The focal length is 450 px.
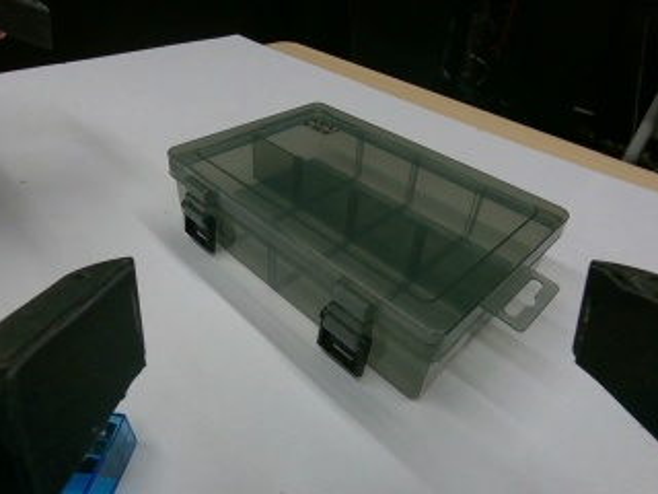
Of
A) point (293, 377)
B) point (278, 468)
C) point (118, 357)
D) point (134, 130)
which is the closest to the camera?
point (118, 357)

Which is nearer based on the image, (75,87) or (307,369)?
(307,369)

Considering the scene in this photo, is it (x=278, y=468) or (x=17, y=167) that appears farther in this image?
(x=17, y=167)

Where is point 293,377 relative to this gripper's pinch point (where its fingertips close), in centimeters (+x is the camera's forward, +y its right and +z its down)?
(9.4, -2.3, 5.4)

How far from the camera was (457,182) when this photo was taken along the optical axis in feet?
0.94

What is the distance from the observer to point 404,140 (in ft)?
1.01

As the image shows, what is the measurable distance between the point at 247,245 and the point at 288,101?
265 millimetres

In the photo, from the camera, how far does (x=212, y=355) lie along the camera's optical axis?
0.21 meters

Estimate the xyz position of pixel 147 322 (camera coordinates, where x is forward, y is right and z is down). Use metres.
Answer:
(0.227, -0.093, 0.038)

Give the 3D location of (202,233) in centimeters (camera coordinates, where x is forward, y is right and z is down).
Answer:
(26.7, -7.6, -0.8)

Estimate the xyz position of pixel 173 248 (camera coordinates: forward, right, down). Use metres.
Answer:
(0.272, -0.095, 0.001)

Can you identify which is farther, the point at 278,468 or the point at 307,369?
the point at 307,369

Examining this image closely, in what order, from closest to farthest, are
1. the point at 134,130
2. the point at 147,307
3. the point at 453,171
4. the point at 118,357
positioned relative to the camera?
1. the point at 118,357
2. the point at 147,307
3. the point at 453,171
4. the point at 134,130

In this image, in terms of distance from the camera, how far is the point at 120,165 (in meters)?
0.34

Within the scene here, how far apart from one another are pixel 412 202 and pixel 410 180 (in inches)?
0.68

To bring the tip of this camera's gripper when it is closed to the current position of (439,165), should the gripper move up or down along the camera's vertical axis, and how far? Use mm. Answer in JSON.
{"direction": "up", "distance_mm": 59}

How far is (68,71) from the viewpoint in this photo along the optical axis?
0.49 metres

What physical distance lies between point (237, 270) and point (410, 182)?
0.13 meters

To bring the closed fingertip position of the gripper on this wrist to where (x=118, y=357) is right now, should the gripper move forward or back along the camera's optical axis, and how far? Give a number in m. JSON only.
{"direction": "back", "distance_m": 0.038}

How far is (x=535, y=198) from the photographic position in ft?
0.83

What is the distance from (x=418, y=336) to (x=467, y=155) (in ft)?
0.86

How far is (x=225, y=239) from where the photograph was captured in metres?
0.26

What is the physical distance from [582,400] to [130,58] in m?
0.57

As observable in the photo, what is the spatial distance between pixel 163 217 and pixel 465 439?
0.22 m

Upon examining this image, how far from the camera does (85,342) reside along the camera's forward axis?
65 millimetres

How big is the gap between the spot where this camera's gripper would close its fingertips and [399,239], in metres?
0.14

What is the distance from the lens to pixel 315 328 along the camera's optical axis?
23.1cm
